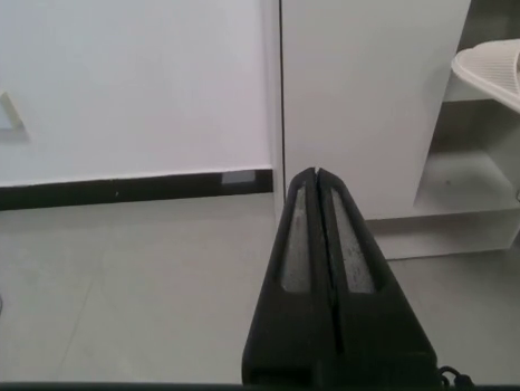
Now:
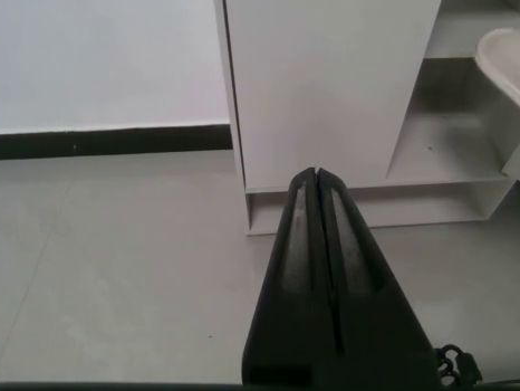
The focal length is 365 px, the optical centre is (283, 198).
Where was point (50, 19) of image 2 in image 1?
[112, 81]
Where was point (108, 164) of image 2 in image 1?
[149, 209]
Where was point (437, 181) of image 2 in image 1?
[460, 211]
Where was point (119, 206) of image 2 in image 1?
[162, 246]
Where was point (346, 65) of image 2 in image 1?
[380, 108]
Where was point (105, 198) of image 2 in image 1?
[147, 239]
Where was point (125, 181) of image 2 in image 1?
[165, 223]
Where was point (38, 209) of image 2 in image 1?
[85, 251]
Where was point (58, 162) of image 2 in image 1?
[102, 208]
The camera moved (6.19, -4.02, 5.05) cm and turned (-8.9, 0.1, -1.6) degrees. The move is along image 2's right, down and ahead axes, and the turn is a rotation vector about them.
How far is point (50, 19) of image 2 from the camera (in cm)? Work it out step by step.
Same point in image 1: (112, 81)
Lens distortion: small
With the camera's turn undone = (112, 81) rotated by (8.9, -0.1, 1.6) degrees = (104, 9)
Disparity in x = 104 − 50 = 54 px
Pixels from centre = 104 − 283 = -179 px
Depth = (focal length × move right − pixels from centre × move ahead) / disparity = (365 × 6.19 − (-179) × 5.05) / 54 = (2259.35 − (-903.95)) / 54 = 3163.3 / 54 = 58.6 cm
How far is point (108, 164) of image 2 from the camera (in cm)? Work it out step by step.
Same point in image 1: (149, 209)
Lens distortion: small
With the camera's turn undone = (149, 209) rotated by (8.9, -0.1, 1.6) degrees = (148, 148)
Disparity in x = 148 − 108 = 40 px
Pixels from centre = 148 − 283 = -135 px
Depth = (focal length × move right − pixels from centre × move ahead) / disparity = (365 × 6.19 − (-135) × 5.05) / 40 = (2259.35 − (-681.75)) / 40 = 2941.1 / 40 = 73.5 cm
